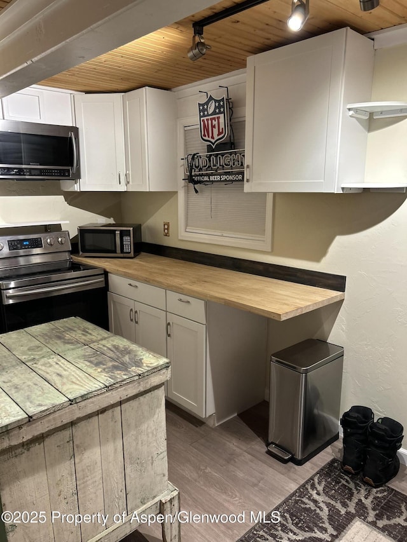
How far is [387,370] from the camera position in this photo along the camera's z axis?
7.59 feet

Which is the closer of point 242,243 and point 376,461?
point 376,461

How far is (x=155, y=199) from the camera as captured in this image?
12.1 ft

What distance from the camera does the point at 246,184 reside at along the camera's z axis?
2.49m

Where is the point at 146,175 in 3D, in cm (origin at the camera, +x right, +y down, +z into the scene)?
(-45, -76, 322)

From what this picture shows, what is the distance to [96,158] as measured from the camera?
11.1 ft

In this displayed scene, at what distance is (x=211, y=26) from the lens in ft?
6.43

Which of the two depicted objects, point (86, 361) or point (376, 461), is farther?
point (376, 461)

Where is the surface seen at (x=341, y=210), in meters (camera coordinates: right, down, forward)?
(0.81, -0.36, 2.38)

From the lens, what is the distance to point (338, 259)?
244 cm

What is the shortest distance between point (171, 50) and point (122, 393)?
1.90 meters

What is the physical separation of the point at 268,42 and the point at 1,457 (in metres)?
2.26

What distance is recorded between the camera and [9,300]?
2.77m

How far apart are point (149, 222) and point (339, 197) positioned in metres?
1.93

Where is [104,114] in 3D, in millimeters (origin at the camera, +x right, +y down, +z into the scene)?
(-817, -1293, 3348)

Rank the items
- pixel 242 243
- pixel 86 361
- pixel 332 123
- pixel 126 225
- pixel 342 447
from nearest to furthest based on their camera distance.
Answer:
pixel 86 361 < pixel 332 123 < pixel 342 447 < pixel 242 243 < pixel 126 225

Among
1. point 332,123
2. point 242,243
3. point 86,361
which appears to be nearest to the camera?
point 86,361

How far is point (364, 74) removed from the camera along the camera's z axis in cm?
209

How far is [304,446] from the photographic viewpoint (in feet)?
7.54

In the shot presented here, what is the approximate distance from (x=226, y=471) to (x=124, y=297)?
1.45 meters

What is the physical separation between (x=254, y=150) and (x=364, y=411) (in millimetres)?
1638

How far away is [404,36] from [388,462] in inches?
84.6

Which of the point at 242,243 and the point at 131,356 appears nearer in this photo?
the point at 131,356
